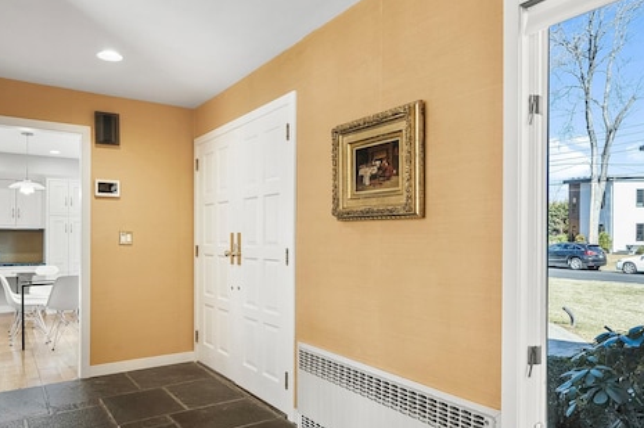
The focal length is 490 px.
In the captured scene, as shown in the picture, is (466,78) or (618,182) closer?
(618,182)

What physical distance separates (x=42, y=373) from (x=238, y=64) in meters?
3.34

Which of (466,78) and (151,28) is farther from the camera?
(151,28)

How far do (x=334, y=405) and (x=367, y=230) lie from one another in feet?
3.45

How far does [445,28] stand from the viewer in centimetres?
226

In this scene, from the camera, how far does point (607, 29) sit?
1.80m

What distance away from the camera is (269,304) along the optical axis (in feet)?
12.0

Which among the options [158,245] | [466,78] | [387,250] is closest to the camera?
[466,78]

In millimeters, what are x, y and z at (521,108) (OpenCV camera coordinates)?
(770, -404, 1918)

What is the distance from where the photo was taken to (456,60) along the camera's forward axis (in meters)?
2.21

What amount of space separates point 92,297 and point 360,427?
9.69 ft

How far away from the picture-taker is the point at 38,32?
3.22 meters

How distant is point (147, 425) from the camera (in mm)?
3185

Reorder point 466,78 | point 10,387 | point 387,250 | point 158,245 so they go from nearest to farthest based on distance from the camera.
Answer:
1. point 466,78
2. point 387,250
3. point 10,387
4. point 158,245

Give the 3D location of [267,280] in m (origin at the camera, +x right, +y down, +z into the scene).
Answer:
(-0.41, 0.51, 3.66)

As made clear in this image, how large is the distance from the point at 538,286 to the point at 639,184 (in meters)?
0.50

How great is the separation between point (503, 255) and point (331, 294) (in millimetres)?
1264

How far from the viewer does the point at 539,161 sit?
1928 mm

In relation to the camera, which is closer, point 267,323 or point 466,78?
point 466,78

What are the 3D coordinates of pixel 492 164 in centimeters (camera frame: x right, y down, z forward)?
(70, -20, 202)

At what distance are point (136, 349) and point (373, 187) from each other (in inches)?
125

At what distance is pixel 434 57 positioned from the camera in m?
2.31

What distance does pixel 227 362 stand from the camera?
4.24 metres
